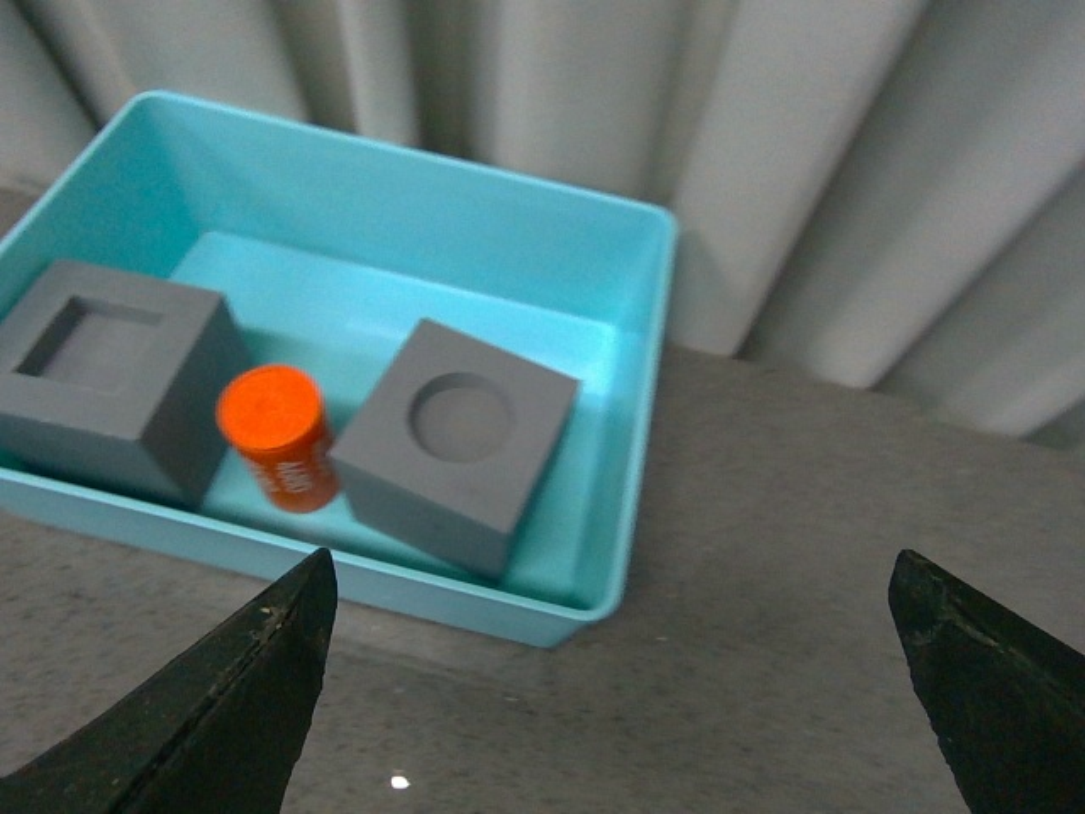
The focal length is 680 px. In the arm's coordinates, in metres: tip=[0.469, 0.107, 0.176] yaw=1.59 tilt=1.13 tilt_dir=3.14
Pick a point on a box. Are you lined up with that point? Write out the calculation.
Box: pixel (438, 462)
Where the gripper would land if it went straight down: (525, 780)
Offset right in the picture ≈ -0.046 m
Offset up in the picture ≈ 0.119 m
Picture right, in the arm's axes = (cos(yaw), sin(yaw)) = (cos(1.59), sin(1.59)) = (-0.019, 1.000)
Picture up, in the arm's axes = (-sin(yaw), cos(yaw)) = (-1.000, -0.019)
Move = offset right × picture right + offset up × picture up = -0.046 × (-0.019, 1.000) + 0.119 × (-1.000, -0.019) = (-0.118, -0.048) m
Target = tip + move = (0.469, 0.107) + (-0.118, -0.048) = (0.351, 0.059) m
Distance to move = √((-0.118)² + (-0.048)²) = 0.127 m
Lined up (within 0.02 m)? 0.127 ≥ 0.02, so no
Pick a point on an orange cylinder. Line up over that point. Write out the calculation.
Orange cylinder: pixel (268, 411)
Where the gripper would land if it went straight down: (525, 780)
Offset right in the picture ≈ -0.126 m
Offset up in the picture ≈ 0.139 m
Picture right, in the arm's axes = (cos(yaw), sin(yaw)) = (cos(1.59), sin(1.59)) = (-0.019, 1.000)
Picture up, in the arm's axes = (-sin(yaw), cos(yaw)) = (-1.000, -0.019)
Move = offset right × picture right + offset up × picture up = -0.126 × (-0.019, 1.000) + 0.139 × (-1.000, -0.019) = (-0.137, -0.129) m
Target = tip + move = (0.469, 0.107) + (-0.137, -0.129) = (0.332, -0.022) m
Distance to move = √((-0.137)² + (-0.129)²) = 0.188 m
Lined up before moving (within 0.02 m)? 0.188 ≥ 0.02, so no
